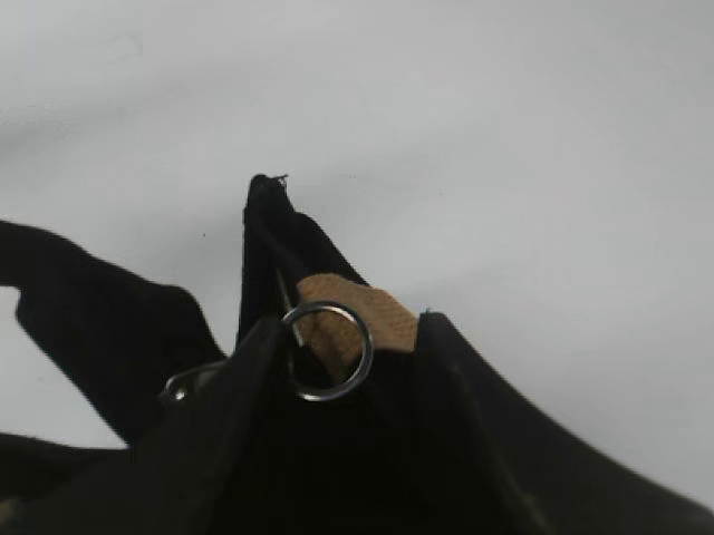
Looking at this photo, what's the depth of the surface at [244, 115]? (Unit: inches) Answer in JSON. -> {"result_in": 16.2}
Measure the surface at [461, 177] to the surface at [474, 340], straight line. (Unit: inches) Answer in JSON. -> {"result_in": 4.6}
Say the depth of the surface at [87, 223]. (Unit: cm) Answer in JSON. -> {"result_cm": 37.2}
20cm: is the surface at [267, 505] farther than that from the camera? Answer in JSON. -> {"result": false}
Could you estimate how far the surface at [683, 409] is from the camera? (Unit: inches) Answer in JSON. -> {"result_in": 11.8}
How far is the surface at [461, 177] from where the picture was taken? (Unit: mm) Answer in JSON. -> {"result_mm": 379}
